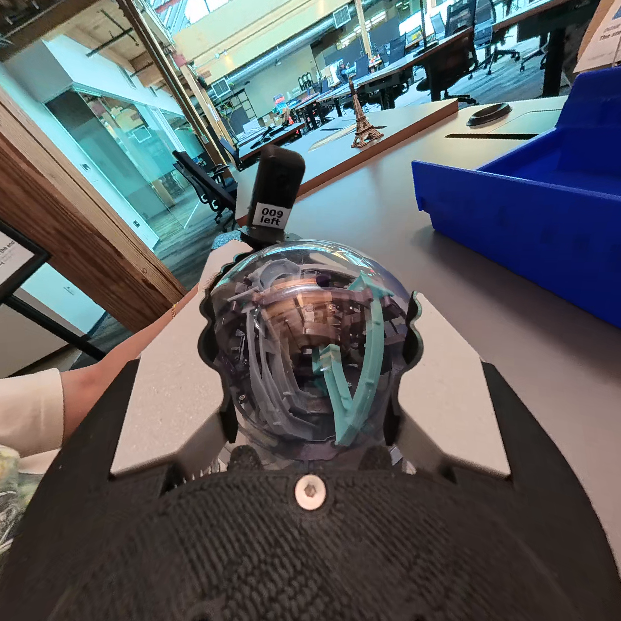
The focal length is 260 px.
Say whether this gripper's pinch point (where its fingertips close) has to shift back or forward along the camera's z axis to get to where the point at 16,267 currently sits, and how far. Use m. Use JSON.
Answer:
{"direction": "forward", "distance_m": 0.439}

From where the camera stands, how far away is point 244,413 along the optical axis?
0.467ft

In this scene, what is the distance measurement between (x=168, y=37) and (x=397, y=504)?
742.2 cm

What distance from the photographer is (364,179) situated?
67.0 centimetres

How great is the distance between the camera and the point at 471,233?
295 millimetres

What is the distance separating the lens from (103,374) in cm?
37.4

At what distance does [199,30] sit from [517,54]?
17.948 ft

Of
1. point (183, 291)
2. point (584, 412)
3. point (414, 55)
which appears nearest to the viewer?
point (584, 412)

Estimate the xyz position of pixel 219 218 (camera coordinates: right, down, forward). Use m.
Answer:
(-1.513, -1.529, 4.315)

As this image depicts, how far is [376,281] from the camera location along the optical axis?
0.471ft

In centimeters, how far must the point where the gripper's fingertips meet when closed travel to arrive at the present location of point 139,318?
90.2

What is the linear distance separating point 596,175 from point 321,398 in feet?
1.465

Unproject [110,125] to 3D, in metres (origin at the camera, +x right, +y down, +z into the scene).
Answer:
(-3.450, -3.188, 4.494)

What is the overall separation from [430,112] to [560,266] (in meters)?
0.826

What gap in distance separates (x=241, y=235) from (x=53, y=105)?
20.180ft

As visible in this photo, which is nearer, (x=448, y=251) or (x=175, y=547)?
(x=175, y=547)

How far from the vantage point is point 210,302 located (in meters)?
0.120

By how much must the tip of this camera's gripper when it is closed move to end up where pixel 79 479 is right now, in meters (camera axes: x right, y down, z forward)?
(-0.049, 0.050, -0.098)

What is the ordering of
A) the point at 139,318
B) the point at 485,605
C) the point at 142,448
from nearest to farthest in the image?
the point at 485,605, the point at 142,448, the point at 139,318

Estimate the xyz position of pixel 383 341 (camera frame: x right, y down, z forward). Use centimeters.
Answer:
(3.5, 1.5, 12.7)

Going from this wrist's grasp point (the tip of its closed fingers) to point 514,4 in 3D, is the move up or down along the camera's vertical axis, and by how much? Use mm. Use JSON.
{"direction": "up", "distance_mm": 4519}

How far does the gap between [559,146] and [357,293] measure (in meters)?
0.428

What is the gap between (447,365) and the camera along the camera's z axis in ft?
0.271

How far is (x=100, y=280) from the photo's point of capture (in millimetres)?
763

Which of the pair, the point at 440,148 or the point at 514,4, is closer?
the point at 440,148

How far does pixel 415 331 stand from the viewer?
9.8 centimetres
